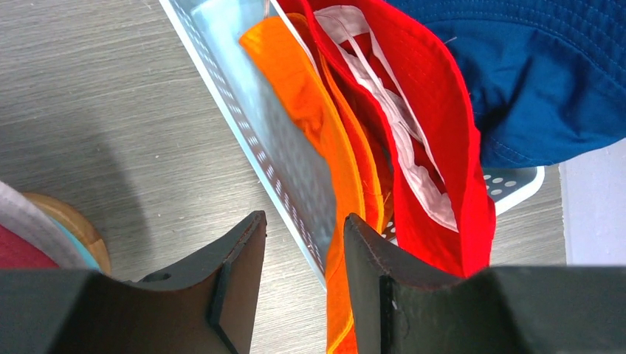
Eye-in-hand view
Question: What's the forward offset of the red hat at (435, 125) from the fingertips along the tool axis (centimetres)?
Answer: 6.8 centimetres

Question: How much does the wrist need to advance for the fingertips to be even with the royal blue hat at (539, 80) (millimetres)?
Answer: 107 millimetres

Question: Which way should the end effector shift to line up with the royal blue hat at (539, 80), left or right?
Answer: right

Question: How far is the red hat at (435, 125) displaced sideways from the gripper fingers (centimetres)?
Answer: right by 8.1 centimetres

